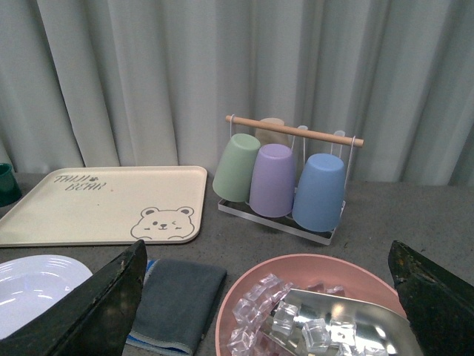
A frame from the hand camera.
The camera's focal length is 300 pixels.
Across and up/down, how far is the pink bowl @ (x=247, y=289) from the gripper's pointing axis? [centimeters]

0.3 centimeters right / 20.0 centimeters down

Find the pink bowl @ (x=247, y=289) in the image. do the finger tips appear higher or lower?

higher

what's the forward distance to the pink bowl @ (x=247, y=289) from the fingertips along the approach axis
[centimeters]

around 14.9 centimeters

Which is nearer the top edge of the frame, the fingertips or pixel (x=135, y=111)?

pixel (x=135, y=111)

